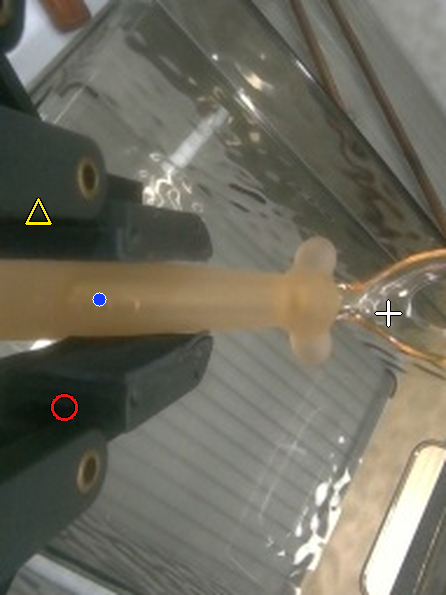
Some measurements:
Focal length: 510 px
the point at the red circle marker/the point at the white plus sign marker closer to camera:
point at the red circle marker
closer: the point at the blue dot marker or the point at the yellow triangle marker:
point at the yellow triangle marker
